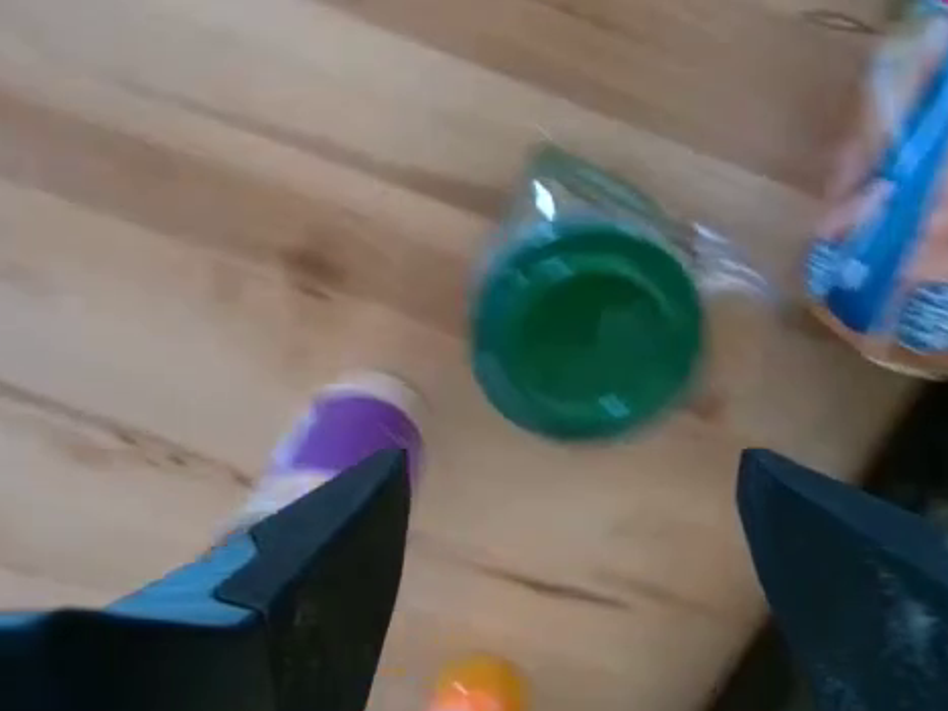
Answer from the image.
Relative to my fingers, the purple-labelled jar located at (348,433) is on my left.
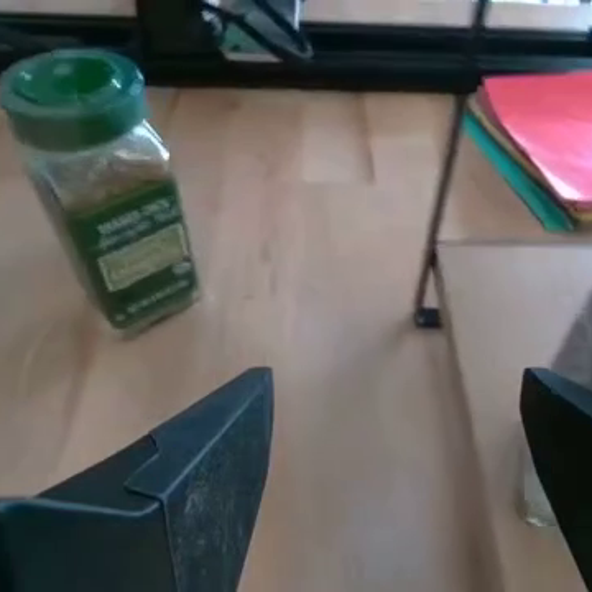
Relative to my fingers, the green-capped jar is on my left.
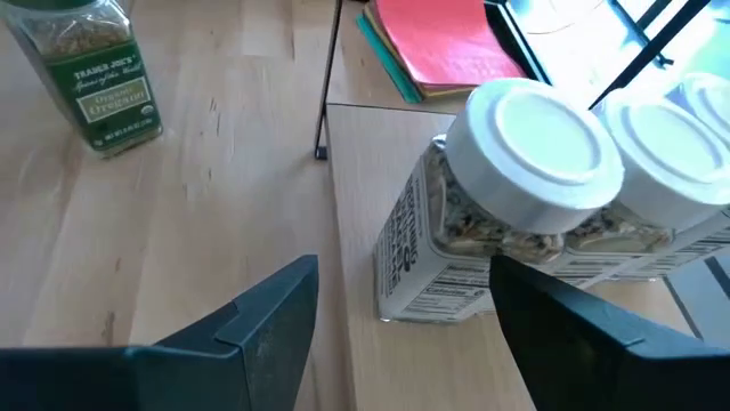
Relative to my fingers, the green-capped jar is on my left.
